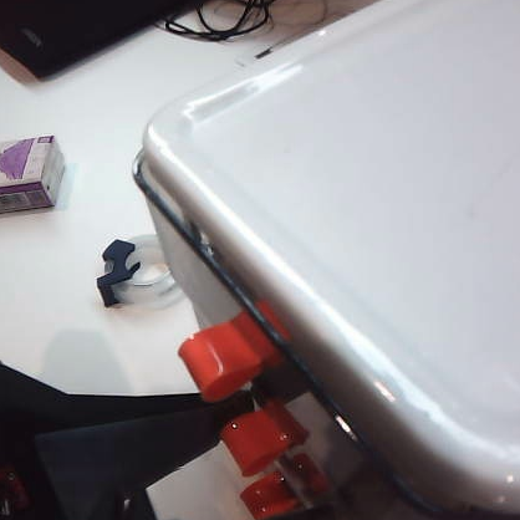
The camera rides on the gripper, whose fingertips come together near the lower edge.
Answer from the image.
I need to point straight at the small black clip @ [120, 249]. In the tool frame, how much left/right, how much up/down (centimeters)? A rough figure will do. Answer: You'd move 3 cm left and 7 cm down.
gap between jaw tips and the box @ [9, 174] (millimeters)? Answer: 335 mm away.
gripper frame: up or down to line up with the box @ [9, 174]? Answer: Shift down.
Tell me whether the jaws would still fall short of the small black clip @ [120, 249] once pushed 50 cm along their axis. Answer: nope
